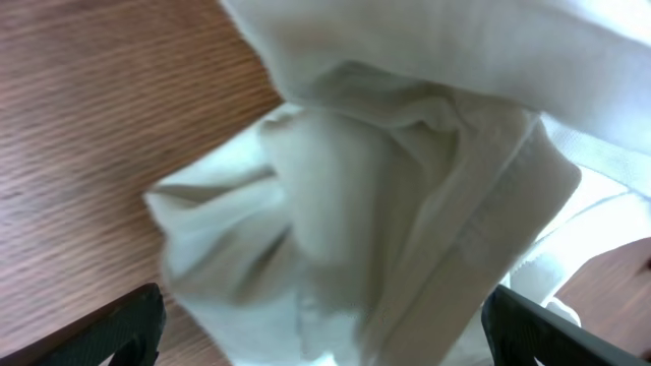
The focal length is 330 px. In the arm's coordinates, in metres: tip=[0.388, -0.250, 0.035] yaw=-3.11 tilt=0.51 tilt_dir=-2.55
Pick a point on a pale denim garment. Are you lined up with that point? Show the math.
Pale denim garment: at (353, 222)
Spot straight below the gripper: (286, 258)
Gap right in the picture ≈ 0.024 m
Gap up in the picture ≈ 0.013 m
Picture right, in the arm's axes = (cos(yaw), sin(yaw)) = (cos(-3.11), sin(-3.11)) = (-1.000, -0.032)
Picture up, in the arm's axes = (-sin(yaw), cos(yaw)) = (0.032, -1.000)
Move = gap right · picture right + gap up · picture up = 0.024 · (-1.000, -0.032) + 0.013 · (0.032, -1.000) = (-0.024, -0.014) m
Goal = tip + move = (0.388, -0.250) + (-0.024, -0.014) = (0.364, -0.264) m
Distance to move = √((-0.024)² + (-0.014)²) = 0.028 m
Lined up (within 0.02 m)? 0.028 ≥ 0.02, so no
